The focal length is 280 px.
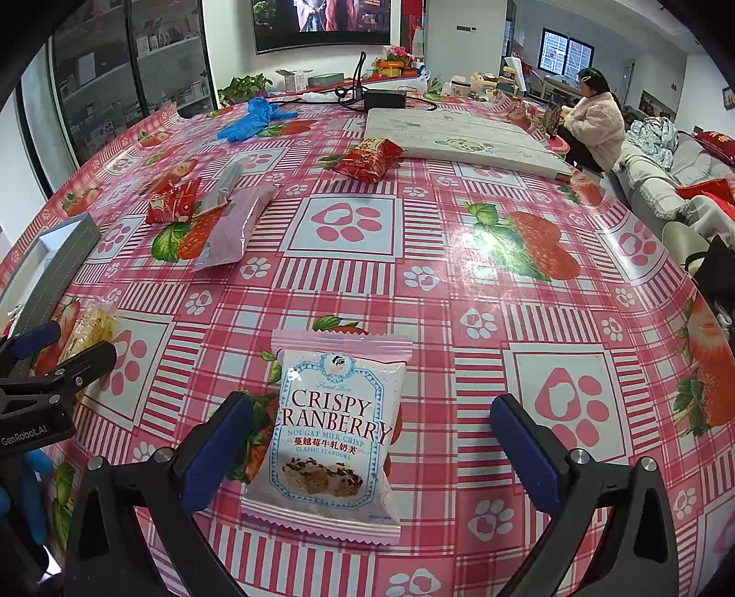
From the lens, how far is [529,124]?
0.334 meters

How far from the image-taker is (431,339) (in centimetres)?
12.8

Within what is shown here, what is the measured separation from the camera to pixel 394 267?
15.3 cm

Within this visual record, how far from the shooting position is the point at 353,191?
0.200 m

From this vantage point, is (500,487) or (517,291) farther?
(517,291)

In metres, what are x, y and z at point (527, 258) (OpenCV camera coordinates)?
(0.101, -0.036, 0.160)

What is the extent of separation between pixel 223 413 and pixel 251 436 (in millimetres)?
23

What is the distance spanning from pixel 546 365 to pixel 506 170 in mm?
218

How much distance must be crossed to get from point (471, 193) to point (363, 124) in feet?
0.683

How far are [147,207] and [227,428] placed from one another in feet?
0.911

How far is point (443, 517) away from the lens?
82 mm

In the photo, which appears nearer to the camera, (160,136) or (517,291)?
(517,291)

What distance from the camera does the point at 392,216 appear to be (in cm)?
18.1

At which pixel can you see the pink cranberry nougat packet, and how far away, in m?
(336, 441), 0.084 m

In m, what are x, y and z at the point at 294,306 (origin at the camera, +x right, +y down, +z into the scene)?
(-0.038, -0.004, 0.139)

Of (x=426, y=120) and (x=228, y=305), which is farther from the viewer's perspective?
(x=426, y=120)

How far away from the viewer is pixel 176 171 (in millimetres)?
262

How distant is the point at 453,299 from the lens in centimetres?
14.1
